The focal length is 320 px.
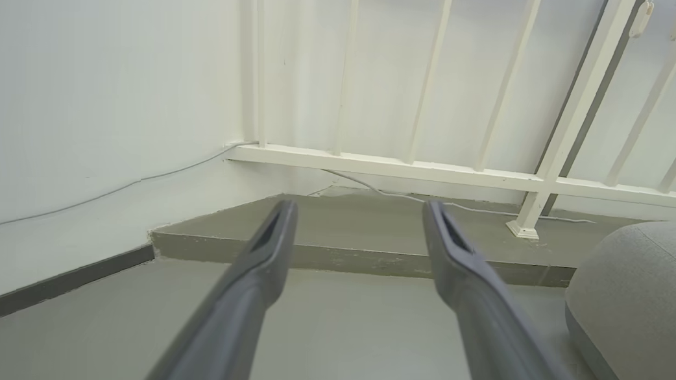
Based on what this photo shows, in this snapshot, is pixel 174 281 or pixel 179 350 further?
pixel 174 281

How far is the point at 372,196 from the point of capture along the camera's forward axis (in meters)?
1.02

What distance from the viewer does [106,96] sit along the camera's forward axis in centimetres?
57.6

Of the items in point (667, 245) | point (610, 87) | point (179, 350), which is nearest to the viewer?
point (179, 350)

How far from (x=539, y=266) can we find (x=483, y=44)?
1.966 feet

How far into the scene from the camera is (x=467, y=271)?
0.258 ft

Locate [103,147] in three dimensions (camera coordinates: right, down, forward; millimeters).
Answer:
(-447, -81, 607)

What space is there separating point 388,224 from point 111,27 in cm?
73.7

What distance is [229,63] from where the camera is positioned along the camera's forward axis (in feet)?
2.33

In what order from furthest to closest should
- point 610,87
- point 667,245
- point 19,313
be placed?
point 610,87 > point 19,313 > point 667,245

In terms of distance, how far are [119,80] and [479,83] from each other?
84.4 centimetres

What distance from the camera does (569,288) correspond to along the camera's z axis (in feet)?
2.09

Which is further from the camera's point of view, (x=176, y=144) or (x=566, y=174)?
(x=566, y=174)

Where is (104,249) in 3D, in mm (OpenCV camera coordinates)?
(-509, 131, 690)

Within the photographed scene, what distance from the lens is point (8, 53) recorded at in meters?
0.46

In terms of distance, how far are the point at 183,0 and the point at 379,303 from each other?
74.1 centimetres

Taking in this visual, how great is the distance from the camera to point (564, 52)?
0.83 metres

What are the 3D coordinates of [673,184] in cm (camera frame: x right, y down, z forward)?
(97.1, -1.6, 85.1)

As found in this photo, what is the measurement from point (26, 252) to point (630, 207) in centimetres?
168.4

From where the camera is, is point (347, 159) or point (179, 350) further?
point (347, 159)

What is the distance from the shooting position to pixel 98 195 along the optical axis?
0.64 m

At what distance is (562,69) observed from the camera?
852mm

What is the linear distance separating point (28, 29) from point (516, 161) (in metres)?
1.17
